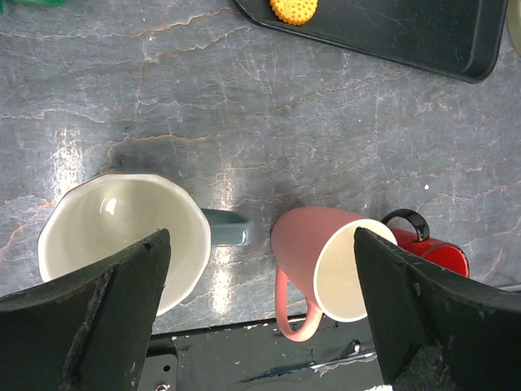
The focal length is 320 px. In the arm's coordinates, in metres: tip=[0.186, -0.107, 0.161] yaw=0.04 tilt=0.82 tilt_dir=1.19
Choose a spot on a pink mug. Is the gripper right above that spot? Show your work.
Pink mug: pixel (312, 236)
Spot straight below the gripper: (208, 205)
Offset right in the picture ≈ 0.074 m
Offset up in the picture ≈ -0.025 m
Picture right, in the arm's axes = (cos(yaw), sin(yaw)) = (cos(0.04), sin(0.04)) = (0.999, 0.040)
Picture up, in the arm's axes = (-sin(yaw), cos(yaw)) = (-0.040, 0.999)
Move = offset right × picture right + offset up × picture up = 0.074 × (0.999, 0.040) + (-0.025) × (-0.040, 0.999) = (0.075, -0.022) m
Target = tip + move = (0.186, -0.107) + (0.075, -0.022) = (0.261, -0.129) m
Length of the move = √(0.075² + (-0.022)²) = 0.078 m
Lined up (within 0.02 m)? 0.078 ≥ 0.02, so no
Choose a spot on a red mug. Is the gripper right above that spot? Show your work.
Red mug: pixel (448, 256)
Spot straight below the gripper: (208, 205)
Offset right in the picture ≈ 0.233 m
Offset up in the picture ≈ -0.063 m
Picture right, in the arm's axes = (cos(yaw), sin(yaw)) = (cos(0.04), sin(0.04)) = (0.999, 0.040)
Picture up, in the arm's axes = (-sin(yaw), cos(yaw)) = (-0.040, 0.999)
Move = offset right × picture right + offset up × picture up = 0.233 × (0.999, 0.040) + (-0.063) × (-0.040, 0.999) = (0.235, -0.054) m
Target = tip + move = (0.186, -0.107) + (0.235, -0.054) = (0.421, -0.161) m
Length of the move = √(0.235² + (-0.054)²) = 0.241 m
Lined up (within 0.02 m)? 0.241 ≥ 0.02, so no
